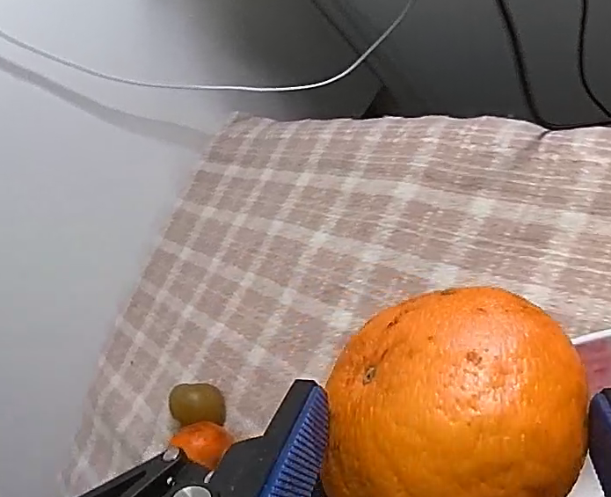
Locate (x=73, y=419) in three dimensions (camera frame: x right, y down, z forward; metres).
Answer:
(-0.226, 0.152, 0.459)

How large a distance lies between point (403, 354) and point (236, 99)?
440 mm

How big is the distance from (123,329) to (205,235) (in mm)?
115

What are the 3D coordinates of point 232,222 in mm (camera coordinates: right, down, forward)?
(-55, -19, 405)

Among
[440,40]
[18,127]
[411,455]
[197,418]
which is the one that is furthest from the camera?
[440,40]

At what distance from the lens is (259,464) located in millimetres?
90

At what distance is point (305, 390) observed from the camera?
114 millimetres

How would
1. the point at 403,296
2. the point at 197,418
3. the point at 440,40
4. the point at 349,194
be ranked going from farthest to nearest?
the point at 440,40, the point at 349,194, the point at 197,418, the point at 403,296

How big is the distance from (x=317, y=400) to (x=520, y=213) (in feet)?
0.527

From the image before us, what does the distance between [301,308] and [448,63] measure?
0.305 meters

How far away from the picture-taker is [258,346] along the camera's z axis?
1.035ft

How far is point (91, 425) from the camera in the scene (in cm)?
41.3

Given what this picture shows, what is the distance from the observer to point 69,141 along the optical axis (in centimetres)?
42.3

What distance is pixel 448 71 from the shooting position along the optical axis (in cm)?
49.3

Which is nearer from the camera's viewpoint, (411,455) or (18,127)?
(411,455)

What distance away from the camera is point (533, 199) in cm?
23.3

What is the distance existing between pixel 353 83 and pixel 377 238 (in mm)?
344

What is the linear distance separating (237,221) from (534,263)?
23.7 centimetres

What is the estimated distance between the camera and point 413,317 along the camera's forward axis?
114mm

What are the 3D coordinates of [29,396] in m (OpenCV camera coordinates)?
(-0.259, 0.127, 0.435)

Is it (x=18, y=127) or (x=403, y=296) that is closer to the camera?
(x=403, y=296)

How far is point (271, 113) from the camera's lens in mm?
533

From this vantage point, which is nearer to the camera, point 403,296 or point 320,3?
point 403,296
